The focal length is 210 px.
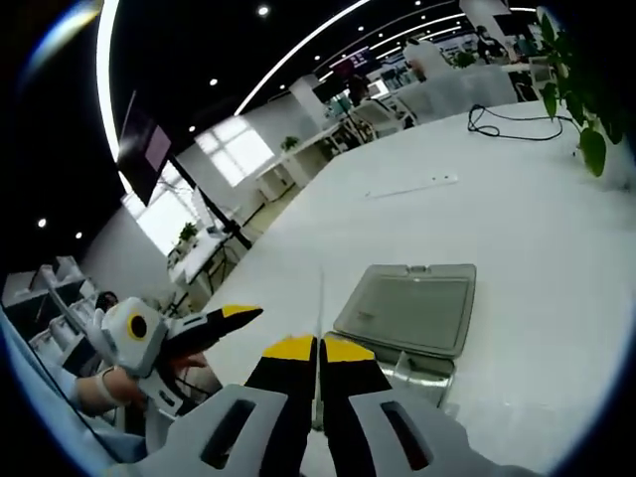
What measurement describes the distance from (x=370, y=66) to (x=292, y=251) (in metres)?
2.521

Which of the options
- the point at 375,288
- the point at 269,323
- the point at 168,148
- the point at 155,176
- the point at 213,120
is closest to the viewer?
the point at 375,288

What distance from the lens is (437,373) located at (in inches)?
6.44

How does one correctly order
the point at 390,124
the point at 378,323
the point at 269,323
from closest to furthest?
1. the point at 378,323
2. the point at 269,323
3. the point at 390,124

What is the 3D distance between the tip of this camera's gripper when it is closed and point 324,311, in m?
0.223

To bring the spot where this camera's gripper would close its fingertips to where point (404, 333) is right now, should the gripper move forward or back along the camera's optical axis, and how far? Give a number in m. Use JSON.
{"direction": "forward", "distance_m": 0.076}

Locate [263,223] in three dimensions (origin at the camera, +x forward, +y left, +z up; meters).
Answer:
(3.925, 1.054, 0.382)

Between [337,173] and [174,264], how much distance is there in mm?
3330

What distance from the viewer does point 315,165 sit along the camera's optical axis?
383.2 centimetres

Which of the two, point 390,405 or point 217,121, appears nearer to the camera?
point 390,405

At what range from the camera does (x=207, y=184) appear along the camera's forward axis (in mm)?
4229

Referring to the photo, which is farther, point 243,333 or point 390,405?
point 243,333

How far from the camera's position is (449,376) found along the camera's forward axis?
4.96 inches

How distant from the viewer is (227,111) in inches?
165.73

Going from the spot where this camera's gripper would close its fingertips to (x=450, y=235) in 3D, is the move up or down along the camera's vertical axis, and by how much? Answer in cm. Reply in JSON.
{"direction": "up", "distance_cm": 7.5}

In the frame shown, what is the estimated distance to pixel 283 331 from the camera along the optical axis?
1.181ft

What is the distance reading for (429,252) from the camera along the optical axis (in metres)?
0.295

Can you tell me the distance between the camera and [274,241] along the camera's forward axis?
2.374 ft

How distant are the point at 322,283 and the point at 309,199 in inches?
20.42

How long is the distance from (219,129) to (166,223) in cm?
263.5

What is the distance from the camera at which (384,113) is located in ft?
5.221

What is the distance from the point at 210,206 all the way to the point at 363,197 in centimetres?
73.5

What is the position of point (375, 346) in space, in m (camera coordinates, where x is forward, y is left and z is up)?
(0.209, -0.063, -0.115)

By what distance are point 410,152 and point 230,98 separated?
505.2cm

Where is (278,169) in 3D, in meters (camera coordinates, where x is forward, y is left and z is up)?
(4.565, 0.920, 1.691)

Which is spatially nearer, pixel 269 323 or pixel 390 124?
pixel 269 323

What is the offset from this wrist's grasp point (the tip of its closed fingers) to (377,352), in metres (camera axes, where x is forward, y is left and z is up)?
(0.090, -0.064, -0.066)
